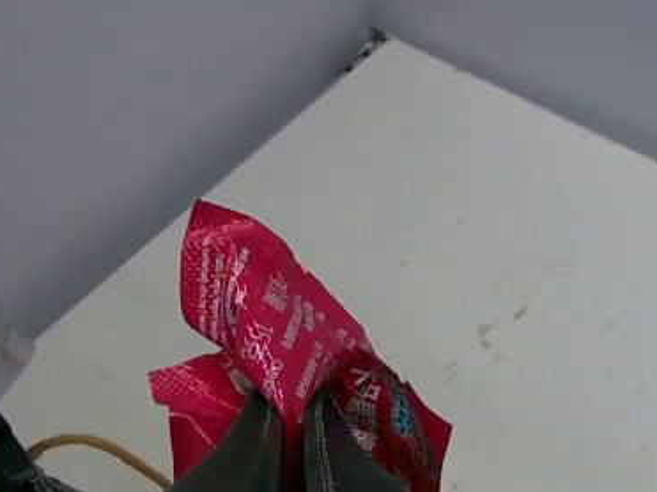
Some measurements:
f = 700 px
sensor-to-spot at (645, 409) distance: 50cm
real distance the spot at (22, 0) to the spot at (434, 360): 40cm
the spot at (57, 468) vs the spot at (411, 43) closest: the spot at (57, 468)
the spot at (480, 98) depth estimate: 72cm
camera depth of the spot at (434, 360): 55cm
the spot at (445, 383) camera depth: 54cm
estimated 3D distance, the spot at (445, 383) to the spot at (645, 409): 14cm
